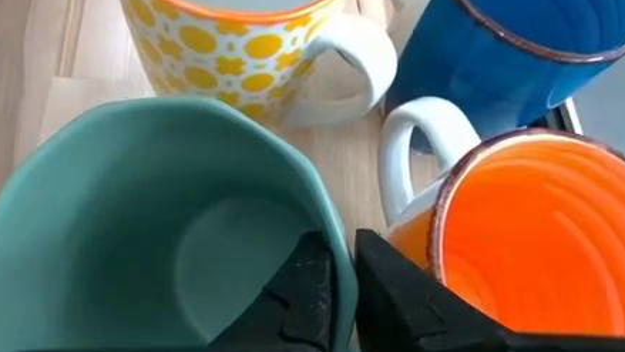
Between the blue mug at column 538, row 2 and the spot at column 76, row 190, what's closest to the camera? The spot at column 76, row 190
Give the depth of the spot at column 29, row 23 relative to the camera. 11.2 in
Please give distance of the orange mug at column 558, row 258 from the blue mug at column 538, row 2. 4.7 in
farther from camera: the orange mug at column 558, row 258 than the spot at column 187, row 233? Yes
Estimate depth: the spot at column 339, row 195. 9.2 in
From this vantage point, how far off is the spot at column 575, row 64? 6.3 in
How far is the spot at column 29, row 23 from the spot at column 516, row 99? 11.2 in
Let me know whether the spot at column 544, row 254 is farther from the camera than 10 in. No
